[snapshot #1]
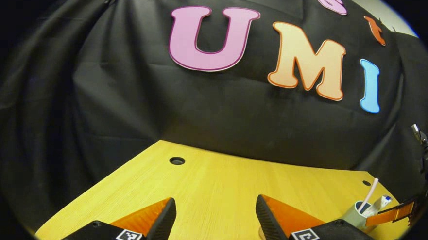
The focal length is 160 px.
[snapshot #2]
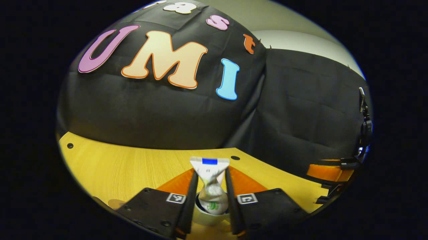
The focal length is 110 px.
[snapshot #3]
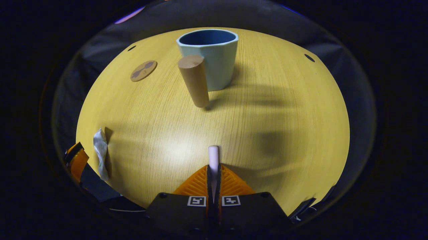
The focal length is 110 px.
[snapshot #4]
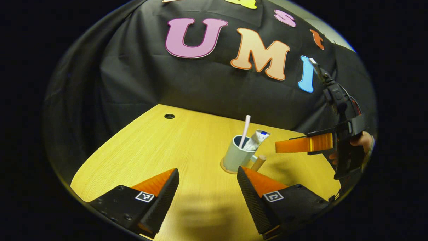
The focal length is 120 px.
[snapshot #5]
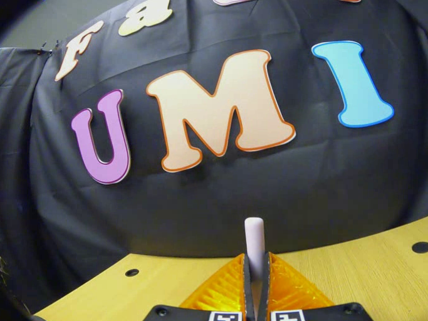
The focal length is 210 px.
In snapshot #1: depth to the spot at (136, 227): 2.8 inches.
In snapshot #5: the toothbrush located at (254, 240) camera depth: 5.1 inches.
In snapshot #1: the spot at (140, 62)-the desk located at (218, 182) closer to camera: The desk located at (218, 182).
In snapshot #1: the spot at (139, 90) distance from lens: 20.6 inches.
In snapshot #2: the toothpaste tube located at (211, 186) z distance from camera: 3.9 inches.
